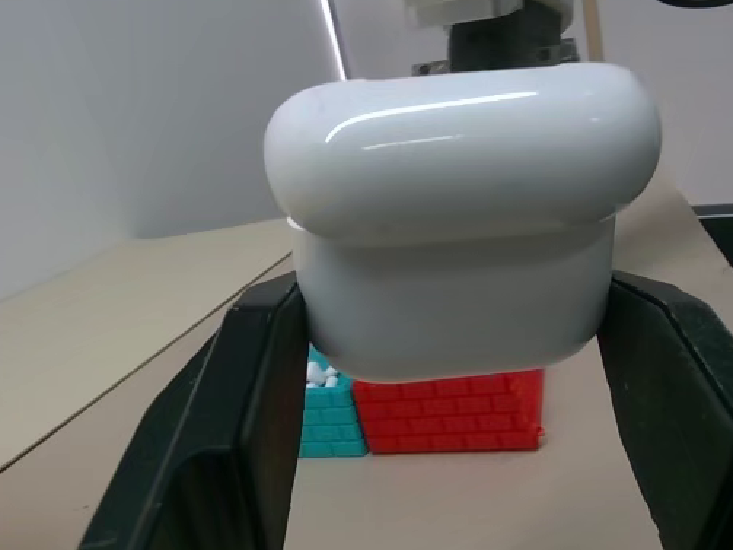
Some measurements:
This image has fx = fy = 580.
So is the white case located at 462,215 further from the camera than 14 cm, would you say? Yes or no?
no
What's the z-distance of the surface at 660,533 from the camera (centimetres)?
Estimated at 7.1 cm.
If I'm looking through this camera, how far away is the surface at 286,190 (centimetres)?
7.2 cm from the camera.
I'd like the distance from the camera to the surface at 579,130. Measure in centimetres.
Roughly 6.7 cm.
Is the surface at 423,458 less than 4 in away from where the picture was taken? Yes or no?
no
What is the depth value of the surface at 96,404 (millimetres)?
Around 354 mm.
